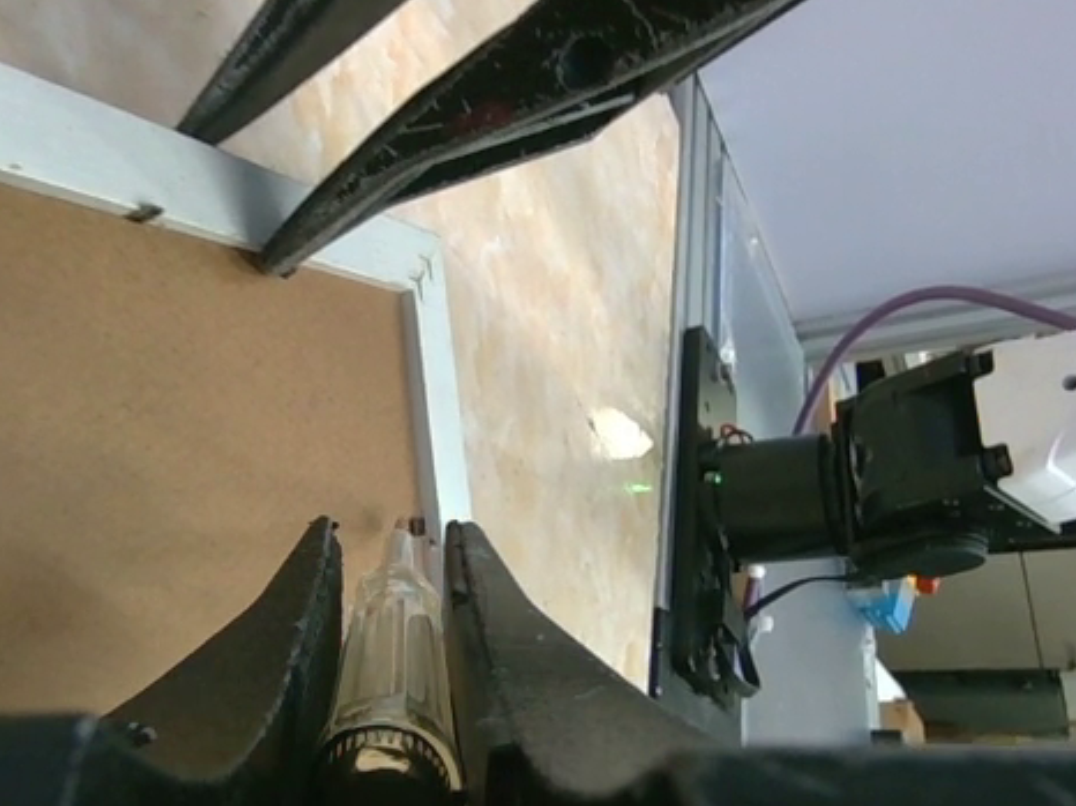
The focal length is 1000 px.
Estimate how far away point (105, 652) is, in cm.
15.7
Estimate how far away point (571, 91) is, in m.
0.15
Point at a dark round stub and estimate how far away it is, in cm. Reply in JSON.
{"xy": [384, 800], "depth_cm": 8.7}
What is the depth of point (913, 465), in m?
0.43
